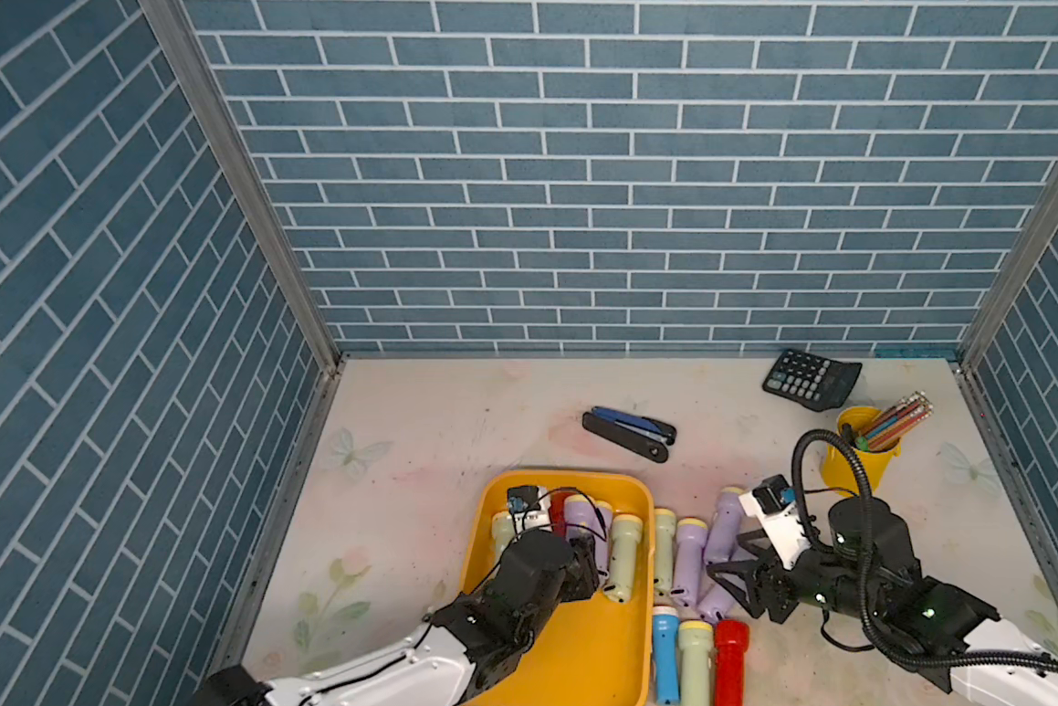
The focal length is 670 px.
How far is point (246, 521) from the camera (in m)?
1.02
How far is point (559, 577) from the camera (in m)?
0.67
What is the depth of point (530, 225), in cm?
107.5
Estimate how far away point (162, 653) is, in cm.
82.3
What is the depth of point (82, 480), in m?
0.70
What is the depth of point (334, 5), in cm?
83.2
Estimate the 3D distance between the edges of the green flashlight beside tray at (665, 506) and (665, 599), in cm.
13.5
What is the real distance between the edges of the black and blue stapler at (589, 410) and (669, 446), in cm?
14.9
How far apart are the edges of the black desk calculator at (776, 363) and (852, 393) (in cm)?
14.2
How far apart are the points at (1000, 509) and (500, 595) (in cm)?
81.1
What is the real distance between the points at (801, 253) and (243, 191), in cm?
86.8
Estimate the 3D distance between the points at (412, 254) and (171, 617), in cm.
62.7
